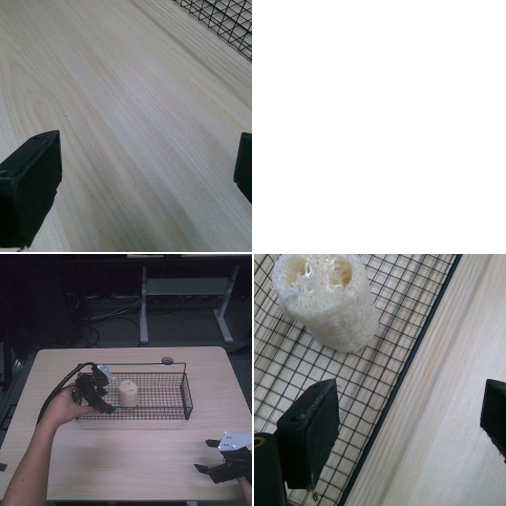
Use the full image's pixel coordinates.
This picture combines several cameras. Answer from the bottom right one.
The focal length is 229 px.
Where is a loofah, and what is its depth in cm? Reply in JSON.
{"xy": [325, 298], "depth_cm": 14.1}
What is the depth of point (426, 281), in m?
0.24
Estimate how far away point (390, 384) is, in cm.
21.9
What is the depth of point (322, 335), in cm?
16.9
